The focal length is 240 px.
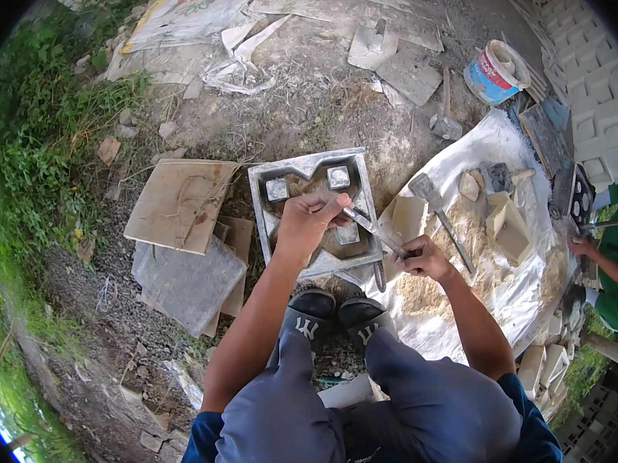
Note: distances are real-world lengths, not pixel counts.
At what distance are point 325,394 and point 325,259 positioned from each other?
0.407m

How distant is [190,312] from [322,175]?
0.459 m

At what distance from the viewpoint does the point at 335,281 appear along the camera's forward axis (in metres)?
0.593

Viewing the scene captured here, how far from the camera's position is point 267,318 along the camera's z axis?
0.327 m

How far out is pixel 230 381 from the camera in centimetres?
27.6

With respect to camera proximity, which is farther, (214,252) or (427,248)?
(214,252)

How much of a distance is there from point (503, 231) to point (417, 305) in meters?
0.362

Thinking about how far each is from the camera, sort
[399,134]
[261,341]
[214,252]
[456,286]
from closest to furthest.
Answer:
[261,341], [456,286], [214,252], [399,134]

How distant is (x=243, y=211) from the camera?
0.590 m

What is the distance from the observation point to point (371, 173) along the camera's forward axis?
1.917 ft

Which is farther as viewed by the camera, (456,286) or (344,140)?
(344,140)

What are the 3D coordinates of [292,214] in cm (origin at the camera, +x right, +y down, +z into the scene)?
(-2.4, -2.4, 33.8)

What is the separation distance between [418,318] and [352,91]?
64.7cm

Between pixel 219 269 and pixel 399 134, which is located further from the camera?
pixel 399 134

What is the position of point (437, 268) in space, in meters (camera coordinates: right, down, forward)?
(0.241, 0.069, 0.399)

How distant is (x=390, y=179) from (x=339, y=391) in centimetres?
58.5

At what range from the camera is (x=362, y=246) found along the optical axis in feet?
1.663

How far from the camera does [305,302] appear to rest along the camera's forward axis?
22.12 inches

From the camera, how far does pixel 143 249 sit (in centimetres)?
52.7

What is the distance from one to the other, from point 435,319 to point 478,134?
0.566m

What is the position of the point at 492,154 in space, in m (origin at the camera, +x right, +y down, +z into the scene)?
(0.584, -0.254, 0.562)

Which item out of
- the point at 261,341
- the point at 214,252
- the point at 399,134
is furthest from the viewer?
the point at 399,134

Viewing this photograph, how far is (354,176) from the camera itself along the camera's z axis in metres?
0.511
